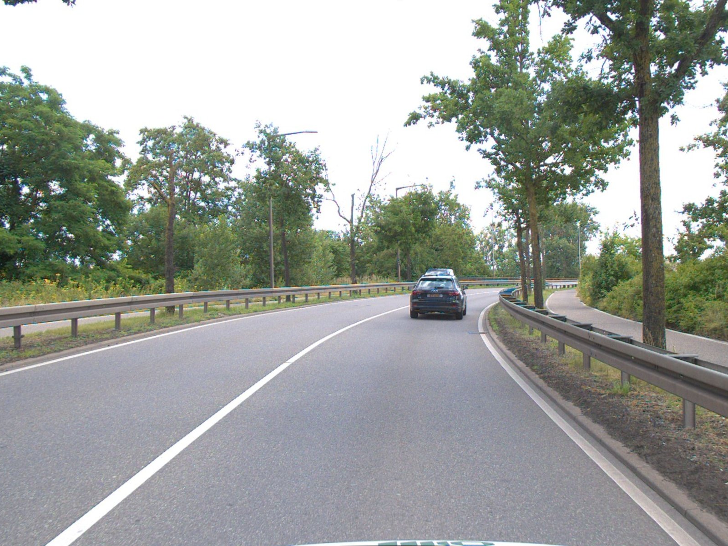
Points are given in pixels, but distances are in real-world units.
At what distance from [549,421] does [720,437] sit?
1781mm

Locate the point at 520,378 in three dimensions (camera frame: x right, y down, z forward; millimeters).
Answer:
(2297, 1470, 10688)

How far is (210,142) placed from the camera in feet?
191

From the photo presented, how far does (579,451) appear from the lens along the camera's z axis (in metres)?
6.41

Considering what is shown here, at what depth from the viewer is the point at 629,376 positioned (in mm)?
8689

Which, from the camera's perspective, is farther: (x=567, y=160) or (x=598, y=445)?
(x=567, y=160)

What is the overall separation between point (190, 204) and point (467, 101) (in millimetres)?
39244

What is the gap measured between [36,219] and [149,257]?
34.2ft

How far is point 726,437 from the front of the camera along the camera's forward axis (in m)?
6.26

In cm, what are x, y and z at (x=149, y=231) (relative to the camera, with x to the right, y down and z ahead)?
(-1377, -255, 4788)

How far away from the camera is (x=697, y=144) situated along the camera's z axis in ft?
62.8

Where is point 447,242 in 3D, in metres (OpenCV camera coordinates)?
(8.29, -2.90, 72.29)

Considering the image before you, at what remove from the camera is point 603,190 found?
824 inches

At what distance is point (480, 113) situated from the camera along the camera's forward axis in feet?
65.5

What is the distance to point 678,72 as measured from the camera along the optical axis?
929cm

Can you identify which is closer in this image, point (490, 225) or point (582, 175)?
point (582, 175)

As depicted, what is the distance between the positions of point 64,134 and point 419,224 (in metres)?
28.4

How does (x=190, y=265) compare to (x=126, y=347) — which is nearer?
(x=126, y=347)

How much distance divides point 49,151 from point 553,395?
3226cm

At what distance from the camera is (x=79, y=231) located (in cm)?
3559

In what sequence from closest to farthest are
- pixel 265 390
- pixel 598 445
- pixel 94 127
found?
pixel 598 445
pixel 265 390
pixel 94 127

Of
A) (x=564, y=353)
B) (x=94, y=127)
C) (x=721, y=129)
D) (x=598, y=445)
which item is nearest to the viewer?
(x=598, y=445)

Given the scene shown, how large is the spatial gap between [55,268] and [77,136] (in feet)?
20.3
